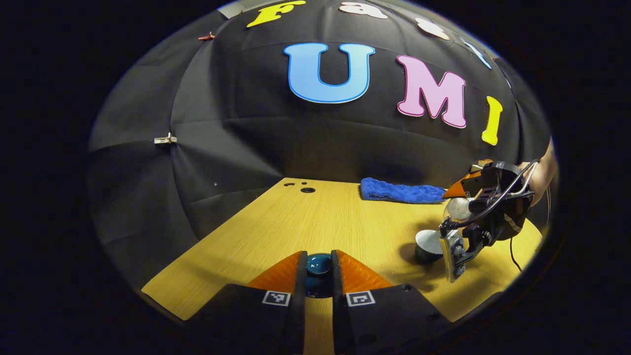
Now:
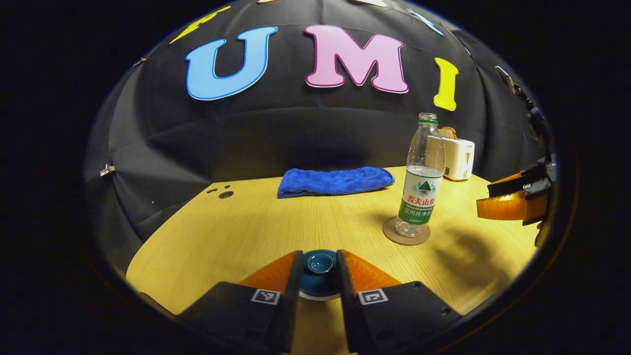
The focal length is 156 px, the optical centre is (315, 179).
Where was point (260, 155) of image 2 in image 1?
[344, 160]
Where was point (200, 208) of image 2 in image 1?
[285, 198]
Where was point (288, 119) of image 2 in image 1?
[377, 135]
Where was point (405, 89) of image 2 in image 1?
[463, 125]
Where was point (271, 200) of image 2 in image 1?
[356, 201]
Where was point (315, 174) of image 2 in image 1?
[388, 185]
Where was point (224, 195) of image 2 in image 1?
[305, 190]
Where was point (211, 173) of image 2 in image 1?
[286, 169]
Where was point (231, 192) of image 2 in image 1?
[312, 188]
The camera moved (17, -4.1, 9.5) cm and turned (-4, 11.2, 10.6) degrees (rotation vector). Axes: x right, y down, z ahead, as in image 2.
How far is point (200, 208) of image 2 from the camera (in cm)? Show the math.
Match in image 1: (285, 198)
Lens distortion: too large to triangulate
Depth ≈ 37.5 cm
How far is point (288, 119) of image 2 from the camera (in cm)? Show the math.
Match in image 1: (377, 135)
Lens distortion: too large to triangulate
Depth ≈ 45.2 cm
